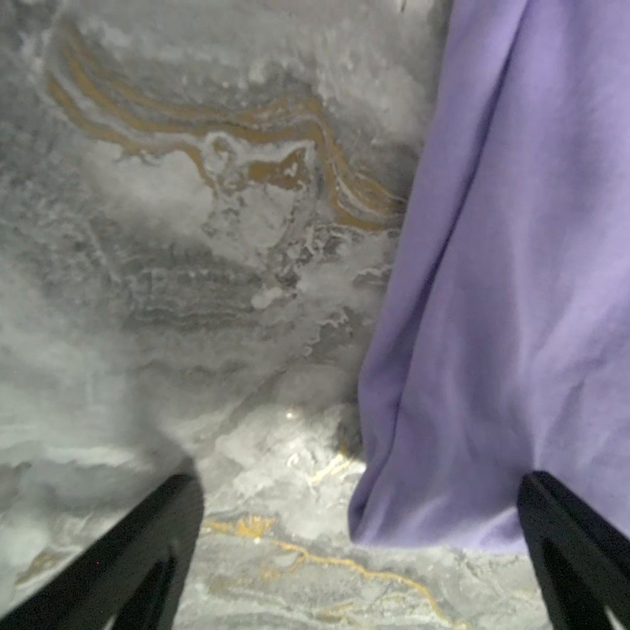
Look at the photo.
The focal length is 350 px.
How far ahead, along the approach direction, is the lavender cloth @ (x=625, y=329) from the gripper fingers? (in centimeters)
1.7 centimeters ahead.
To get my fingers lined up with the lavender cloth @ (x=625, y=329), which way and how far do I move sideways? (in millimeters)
Approximately 69 millimeters to the right.
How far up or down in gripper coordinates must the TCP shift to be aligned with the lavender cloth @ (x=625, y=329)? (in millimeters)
It's 39 millimeters up in the gripper's frame.
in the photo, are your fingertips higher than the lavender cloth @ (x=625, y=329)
No.
